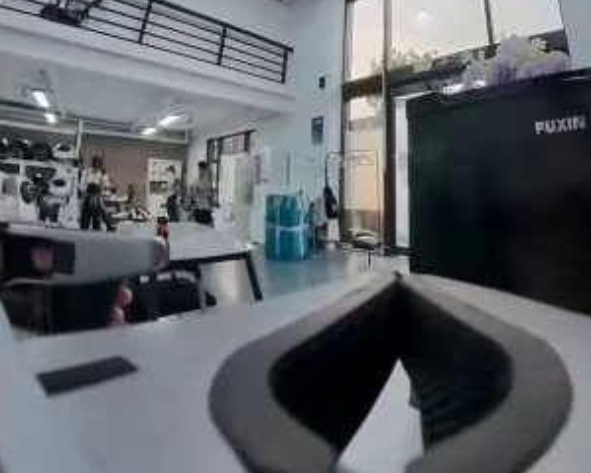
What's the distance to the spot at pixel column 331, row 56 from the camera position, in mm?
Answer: 4383 millimetres from the camera.
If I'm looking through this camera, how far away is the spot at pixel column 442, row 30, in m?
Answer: The camera is 3.033 metres from the spot at pixel column 442, row 30.
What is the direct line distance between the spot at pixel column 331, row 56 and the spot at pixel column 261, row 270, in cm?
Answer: I'd say 351.0 centimetres.
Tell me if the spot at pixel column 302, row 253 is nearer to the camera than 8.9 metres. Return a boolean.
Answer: true
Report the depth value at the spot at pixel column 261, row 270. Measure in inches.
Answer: Roughly 158.3 inches from the viewpoint.
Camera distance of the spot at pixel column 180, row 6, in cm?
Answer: The depth is 387.0 centimetres.
